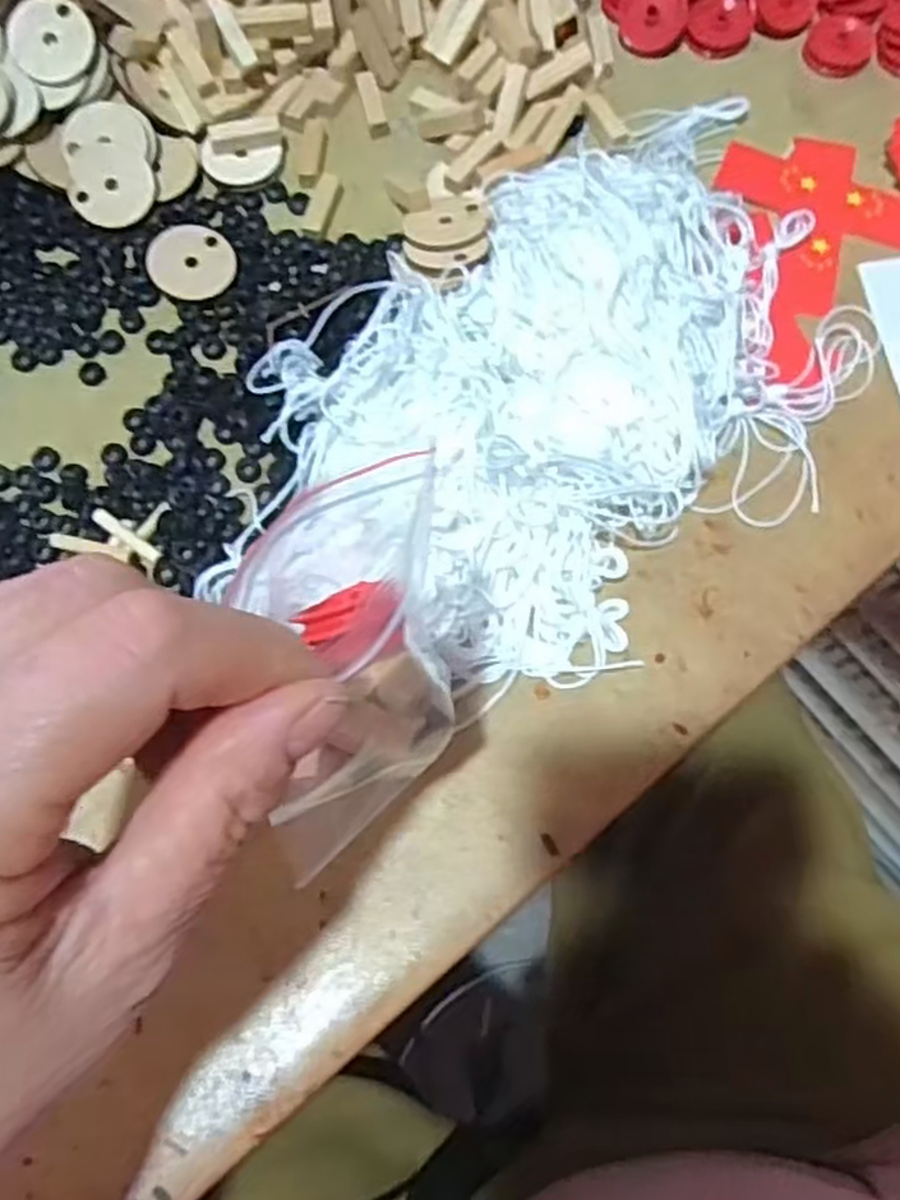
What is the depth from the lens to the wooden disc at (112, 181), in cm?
36.5
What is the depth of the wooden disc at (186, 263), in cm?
36.1
